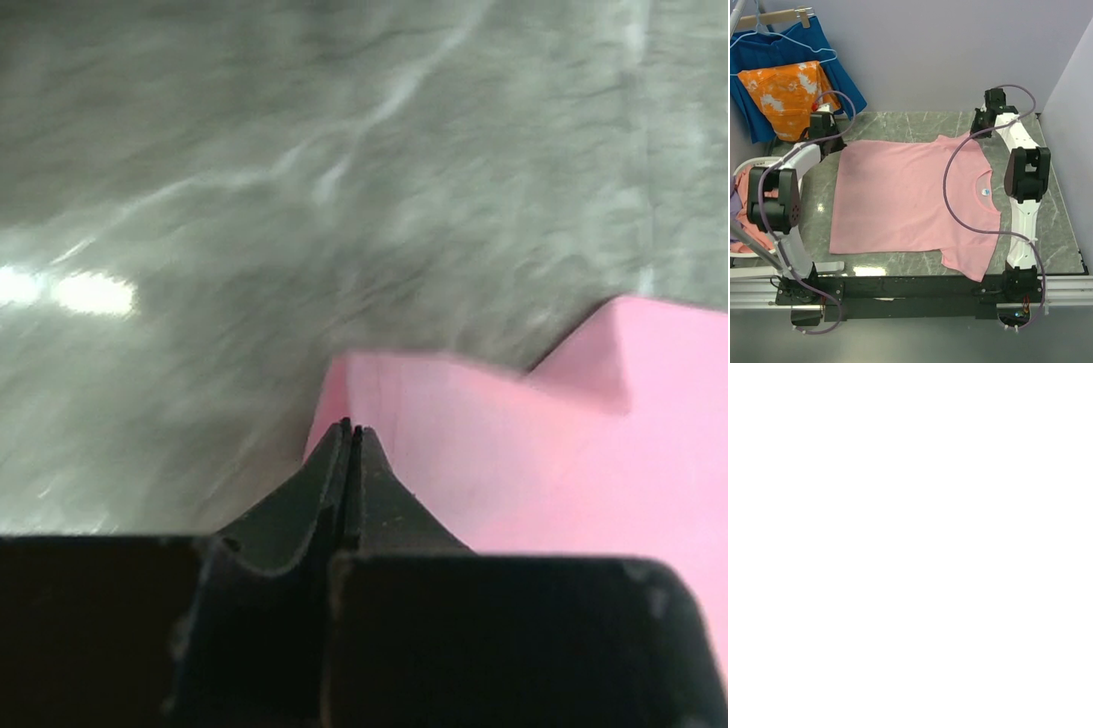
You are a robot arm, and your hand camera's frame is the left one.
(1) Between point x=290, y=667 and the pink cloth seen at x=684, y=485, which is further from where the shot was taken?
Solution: The pink cloth seen at x=684, y=485.
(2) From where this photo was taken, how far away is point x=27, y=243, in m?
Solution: 0.181 meters.
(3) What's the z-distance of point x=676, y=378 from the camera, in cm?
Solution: 25.8 centimeters.
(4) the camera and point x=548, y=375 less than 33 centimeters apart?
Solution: Yes.
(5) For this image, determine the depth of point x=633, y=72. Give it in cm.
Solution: 23.6 centimeters.
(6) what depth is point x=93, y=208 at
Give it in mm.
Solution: 185 millimeters.
